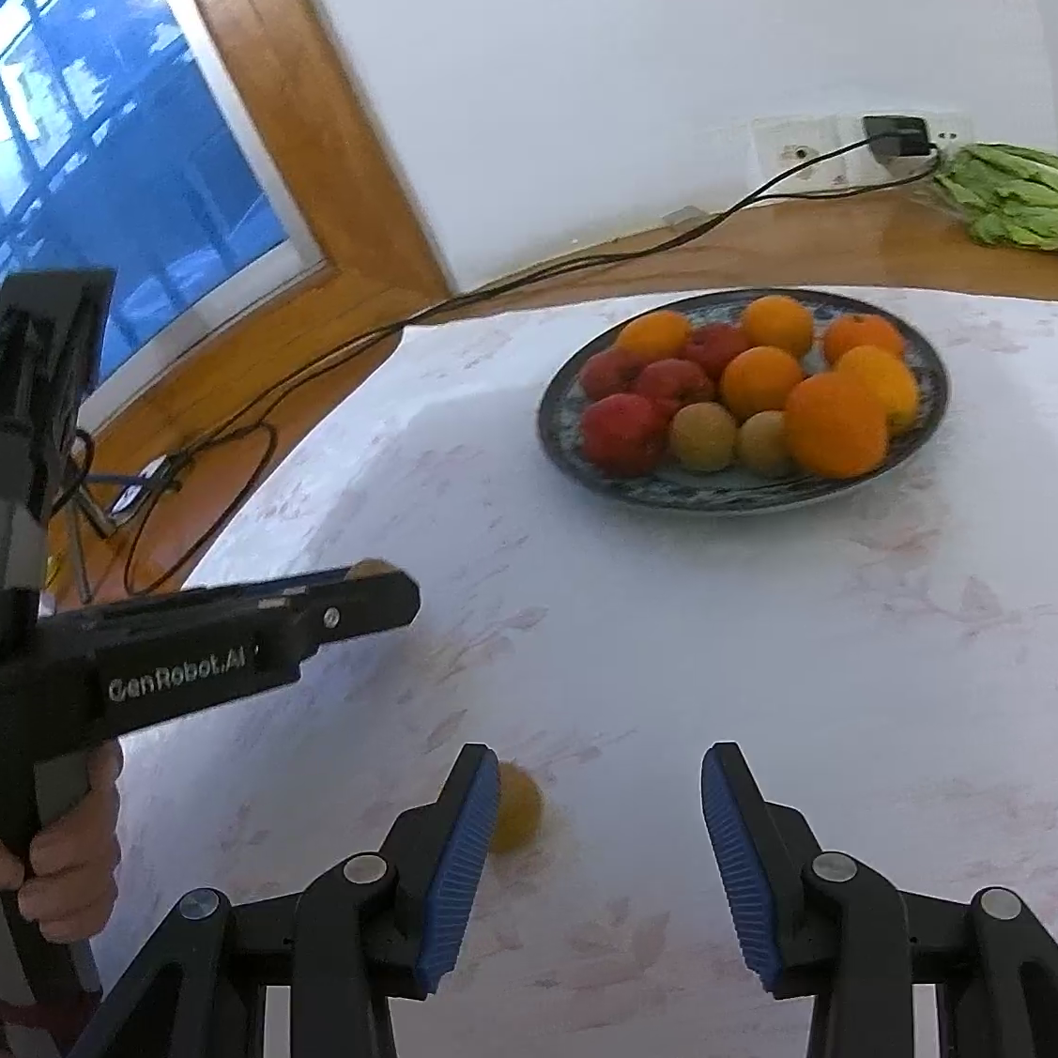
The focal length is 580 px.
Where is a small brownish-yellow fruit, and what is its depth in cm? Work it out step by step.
Position in the image: (704, 430)
Endpoints: (670, 437), (735, 437)
Size in pixels = 735 - 670 = 65 px
True size ≈ 2.3 cm
Distance from the camera = focal length × true size / size in pixels = 580 × 2.3 / 65 = 20.5 cm
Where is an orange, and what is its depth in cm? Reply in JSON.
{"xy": [835, 418], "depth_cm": 15.8}
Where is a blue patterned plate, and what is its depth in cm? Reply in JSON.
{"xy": [735, 489], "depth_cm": 20.0}
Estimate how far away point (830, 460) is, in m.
0.162
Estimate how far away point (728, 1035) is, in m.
0.104
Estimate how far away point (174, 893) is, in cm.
16.6
